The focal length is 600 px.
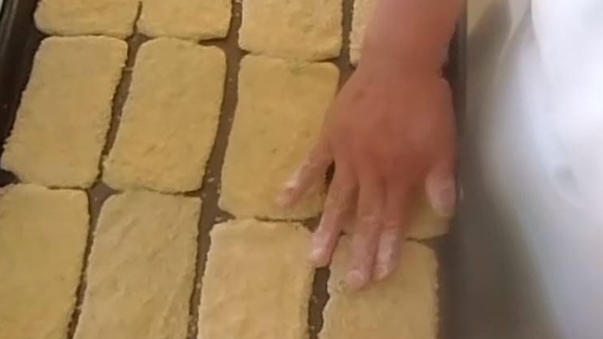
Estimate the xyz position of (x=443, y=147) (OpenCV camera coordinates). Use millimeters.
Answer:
(107, -17, 452)

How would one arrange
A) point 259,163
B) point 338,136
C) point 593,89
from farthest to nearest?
point 259,163
point 338,136
point 593,89

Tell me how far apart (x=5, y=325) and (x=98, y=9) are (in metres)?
0.28

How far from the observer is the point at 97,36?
548 millimetres

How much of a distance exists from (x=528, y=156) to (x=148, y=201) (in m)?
0.31

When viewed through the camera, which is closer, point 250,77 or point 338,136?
point 338,136

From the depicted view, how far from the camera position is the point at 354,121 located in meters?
0.46

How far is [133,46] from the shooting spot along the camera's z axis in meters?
0.55

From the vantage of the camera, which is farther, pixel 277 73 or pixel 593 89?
pixel 277 73

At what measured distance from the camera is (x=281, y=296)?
48.8 cm

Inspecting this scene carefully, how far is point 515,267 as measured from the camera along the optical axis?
549 millimetres

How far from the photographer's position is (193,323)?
0.50 m

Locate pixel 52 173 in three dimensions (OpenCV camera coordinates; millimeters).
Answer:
(-216, 3, 524)

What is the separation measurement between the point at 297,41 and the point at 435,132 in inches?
6.47

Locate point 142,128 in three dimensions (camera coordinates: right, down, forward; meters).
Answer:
(-0.140, -0.037, 0.528)

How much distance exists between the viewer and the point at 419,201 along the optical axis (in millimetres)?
484

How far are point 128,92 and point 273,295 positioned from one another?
22.0 cm

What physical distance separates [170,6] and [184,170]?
160 millimetres

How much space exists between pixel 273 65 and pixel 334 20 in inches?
2.90

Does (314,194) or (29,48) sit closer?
(314,194)

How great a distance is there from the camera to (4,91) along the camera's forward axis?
531 mm

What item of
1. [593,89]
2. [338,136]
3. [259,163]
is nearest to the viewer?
[593,89]

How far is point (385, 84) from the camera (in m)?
0.44
